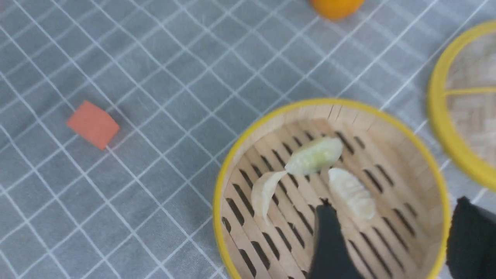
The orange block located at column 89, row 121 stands 39 mm high.
